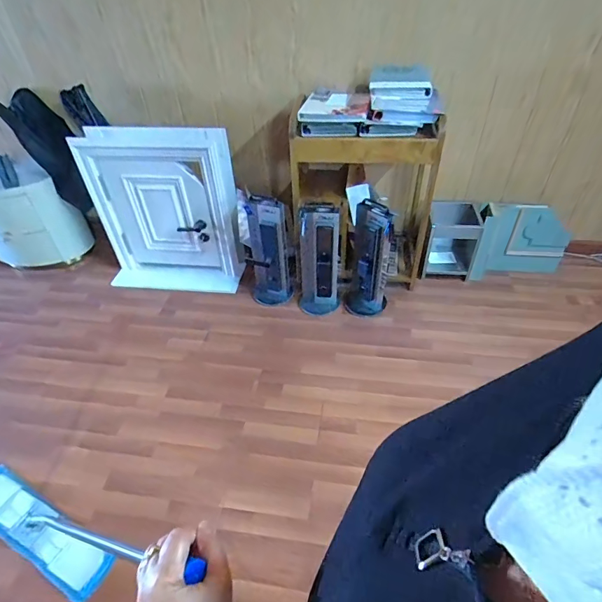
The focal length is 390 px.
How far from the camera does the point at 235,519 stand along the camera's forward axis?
1275 millimetres

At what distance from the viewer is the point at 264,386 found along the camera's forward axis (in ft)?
5.413

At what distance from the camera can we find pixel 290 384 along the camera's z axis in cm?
164.5

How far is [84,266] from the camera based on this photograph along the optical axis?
2332 millimetres

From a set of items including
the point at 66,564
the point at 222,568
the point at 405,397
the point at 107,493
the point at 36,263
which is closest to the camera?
the point at 222,568

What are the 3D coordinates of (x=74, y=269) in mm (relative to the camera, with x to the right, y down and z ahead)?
(-1335, -184, 2325)

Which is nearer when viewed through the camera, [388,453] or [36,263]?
[388,453]

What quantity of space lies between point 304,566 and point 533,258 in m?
1.865

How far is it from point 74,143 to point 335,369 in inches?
61.18

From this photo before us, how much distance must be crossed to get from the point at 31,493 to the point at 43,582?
0.978 feet

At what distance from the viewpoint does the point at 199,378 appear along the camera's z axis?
64.71 inches

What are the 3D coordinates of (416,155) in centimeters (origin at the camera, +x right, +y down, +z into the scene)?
(48.1, -60.5, 163.6)

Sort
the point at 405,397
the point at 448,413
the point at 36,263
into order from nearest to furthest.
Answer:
the point at 448,413 → the point at 405,397 → the point at 36,263

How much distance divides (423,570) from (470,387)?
158.7cm

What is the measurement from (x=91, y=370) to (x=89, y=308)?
420 mm

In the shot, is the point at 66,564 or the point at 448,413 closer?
the point at 448,413

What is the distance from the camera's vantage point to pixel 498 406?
0.916 ft

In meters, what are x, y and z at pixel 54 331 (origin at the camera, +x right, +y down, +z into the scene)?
(-1.223, 0.151, 1.961)

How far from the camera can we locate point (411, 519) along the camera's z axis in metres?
0.244

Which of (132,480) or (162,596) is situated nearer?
(162,596)

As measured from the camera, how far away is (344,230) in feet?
6.130

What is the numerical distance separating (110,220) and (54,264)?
526mm

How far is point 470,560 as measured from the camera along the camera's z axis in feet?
0.641
